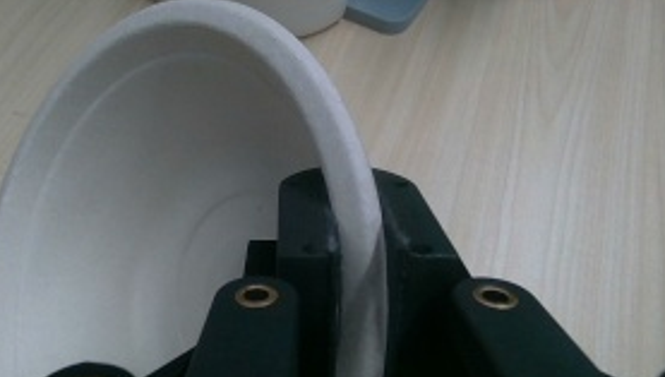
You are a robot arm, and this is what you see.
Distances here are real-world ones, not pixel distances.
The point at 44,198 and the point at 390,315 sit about 12.0 cm from each other.
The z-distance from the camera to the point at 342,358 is 8.3 cm.
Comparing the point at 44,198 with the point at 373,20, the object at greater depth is the point at 373,20.
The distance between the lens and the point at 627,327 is 22.7 cm.
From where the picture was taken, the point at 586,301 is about 23.2 cm away.
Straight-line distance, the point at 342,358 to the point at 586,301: 18.5 cm.
